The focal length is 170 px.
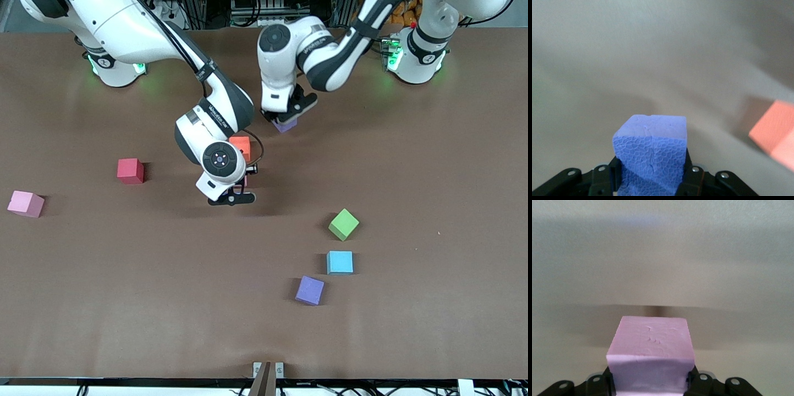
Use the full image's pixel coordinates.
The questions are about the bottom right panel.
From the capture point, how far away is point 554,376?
0.255 m

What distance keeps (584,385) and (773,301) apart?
0.692 feet

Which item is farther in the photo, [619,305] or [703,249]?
[619,305]

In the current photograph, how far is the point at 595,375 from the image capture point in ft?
0.377

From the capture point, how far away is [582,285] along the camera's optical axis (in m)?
0.189

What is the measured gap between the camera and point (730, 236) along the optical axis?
167 millimetres

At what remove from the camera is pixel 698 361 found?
0.241 metres

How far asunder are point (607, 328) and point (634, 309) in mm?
46

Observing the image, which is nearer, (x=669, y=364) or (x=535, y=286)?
(x=669, y=364)

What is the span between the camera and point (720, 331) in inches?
8.56

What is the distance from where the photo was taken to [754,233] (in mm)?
165

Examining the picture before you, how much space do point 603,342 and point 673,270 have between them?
5.27 inches

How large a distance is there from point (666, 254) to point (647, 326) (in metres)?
0.077

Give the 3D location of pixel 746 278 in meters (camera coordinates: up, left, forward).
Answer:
(0.022, -0.093, 0.186)

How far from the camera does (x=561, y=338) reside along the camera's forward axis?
0.730 ft

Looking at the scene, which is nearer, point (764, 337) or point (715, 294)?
point (715, 294)

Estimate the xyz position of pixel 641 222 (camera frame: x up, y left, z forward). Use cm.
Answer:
(7.2, 2.0, 16.1)
